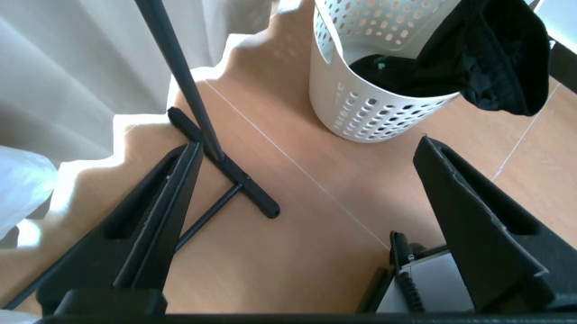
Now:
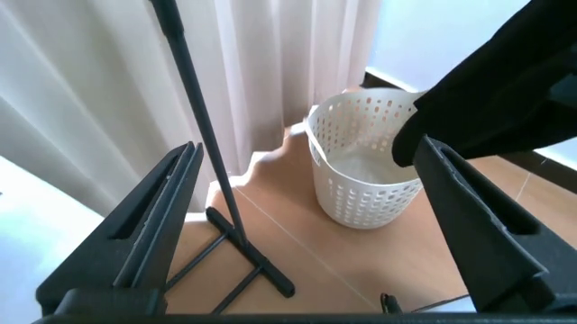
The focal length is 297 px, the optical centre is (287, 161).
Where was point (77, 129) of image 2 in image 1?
out of view
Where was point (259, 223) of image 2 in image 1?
[237, 130]
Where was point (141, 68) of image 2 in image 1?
out of view
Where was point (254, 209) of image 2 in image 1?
[231, 111]
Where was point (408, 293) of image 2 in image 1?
[406, 217]
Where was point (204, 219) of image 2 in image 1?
[166, 121]
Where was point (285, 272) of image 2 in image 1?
[269, 190]
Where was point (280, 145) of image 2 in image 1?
[266, 26]
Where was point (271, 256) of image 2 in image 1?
[253, 171]
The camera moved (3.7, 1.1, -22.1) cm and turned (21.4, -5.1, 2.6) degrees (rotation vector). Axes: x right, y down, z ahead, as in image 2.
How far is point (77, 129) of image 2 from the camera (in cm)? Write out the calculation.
Same point in image 1: out of view, so can't triangulate
Depth by eye ≈ 58.6 cm
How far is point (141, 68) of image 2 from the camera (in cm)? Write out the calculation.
Same point in image 1: out of view, so can't triangulate
Depth by eye ≈ 60.1 cm
